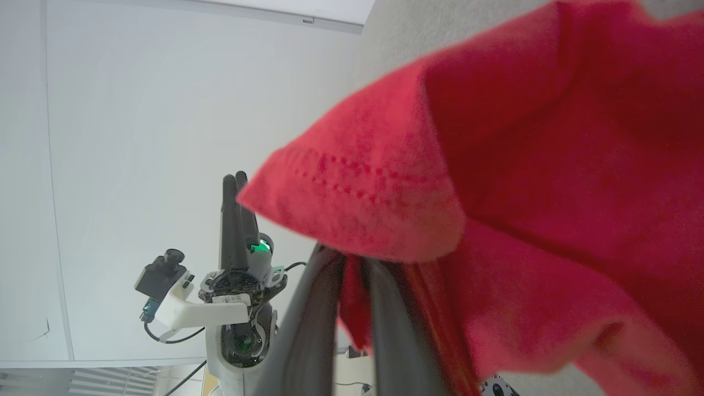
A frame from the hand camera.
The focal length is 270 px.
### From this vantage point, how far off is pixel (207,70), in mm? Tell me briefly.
The distance from the camera to pixel (207,70) is 748 millimeters.

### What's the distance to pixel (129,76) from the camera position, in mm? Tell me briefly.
Relative to the camera, pixel (129,76) sits at a depth of 701 millimeters.

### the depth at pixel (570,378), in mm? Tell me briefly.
Pixel (570,378) sits 143 millimeters from the camera.

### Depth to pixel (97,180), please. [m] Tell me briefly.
Pixel (97,180) is at a depth of 0.721 meters.

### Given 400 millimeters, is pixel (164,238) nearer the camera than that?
Nope.

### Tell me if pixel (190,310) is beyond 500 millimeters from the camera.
Nope.

